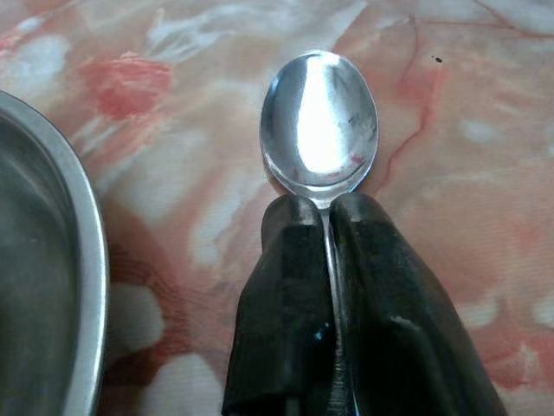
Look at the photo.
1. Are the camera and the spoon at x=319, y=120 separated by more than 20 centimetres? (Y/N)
N
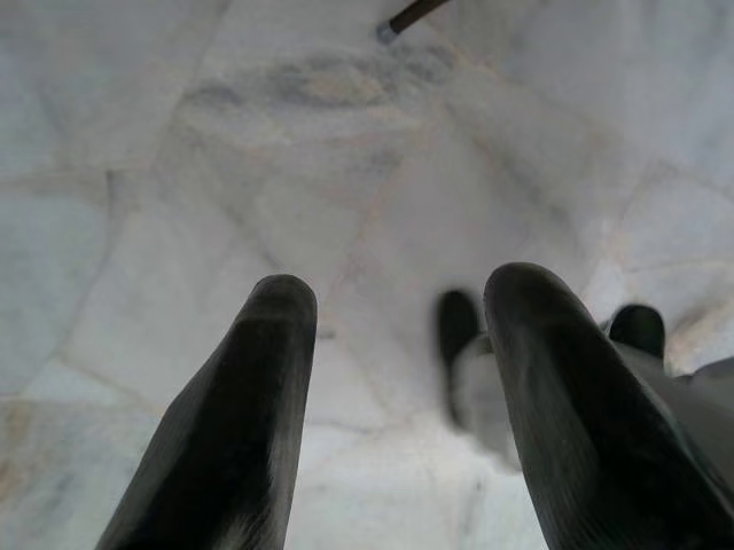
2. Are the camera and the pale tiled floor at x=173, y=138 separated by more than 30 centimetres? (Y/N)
Y
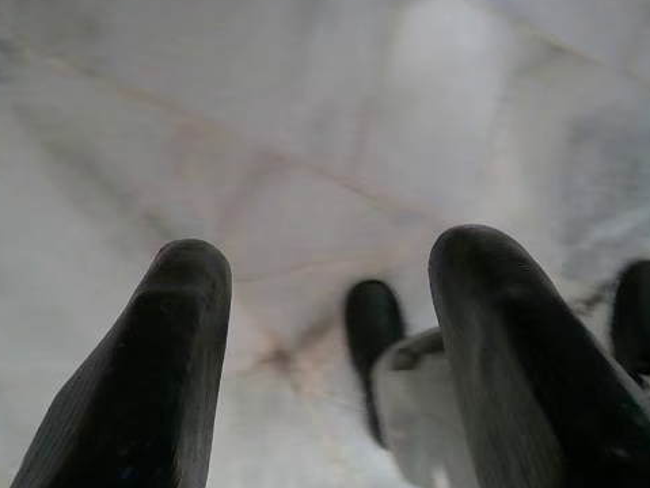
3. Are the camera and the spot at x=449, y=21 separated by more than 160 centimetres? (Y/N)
N
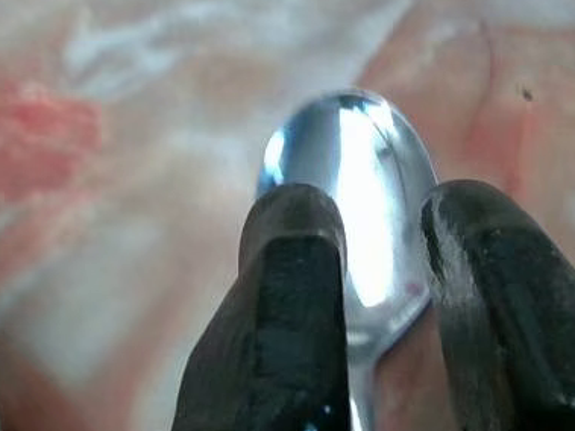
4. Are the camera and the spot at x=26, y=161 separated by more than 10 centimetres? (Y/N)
Y
